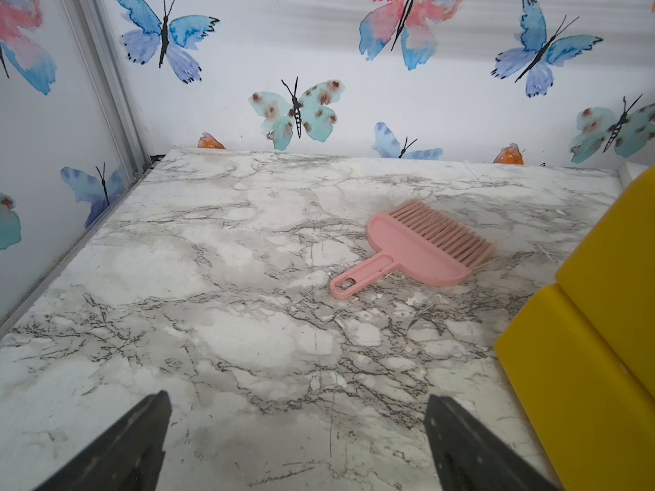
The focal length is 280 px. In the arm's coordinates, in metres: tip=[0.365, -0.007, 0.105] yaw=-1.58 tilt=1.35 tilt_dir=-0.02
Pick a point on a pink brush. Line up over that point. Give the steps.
Pink brush: at (417, 250)
Where the gripper would land: (291, 484)
Offset right in the picture ≈ 0.131 m
Offset up in the picture ≈ 0.183 m
Picture right, in the arm's axes = (cos(yaw), sin(yaw)) = (cos(-1.58), sin(-1.58)) = (-0.009, -1.000)
Picture up, in the arm's axes = (-sin(yaw), cos(yaw)) = (1.000, -0.009)
Move = offset right × picture right + offset up × picture up = 0.131 × (-0.009, -1.000) + 0.183 × (1.000, -0.009) = (0.182, -0.133) m
New position = tip + move = (0.365, -0.007) + (0.182, -0.133) = (0.547, -0.140) m
Distance to move = √(0.182² + (-0.133)²) = 0.225 m
Already lined up (within 0.02 m)? 0.225 ≥ 0.02, so no
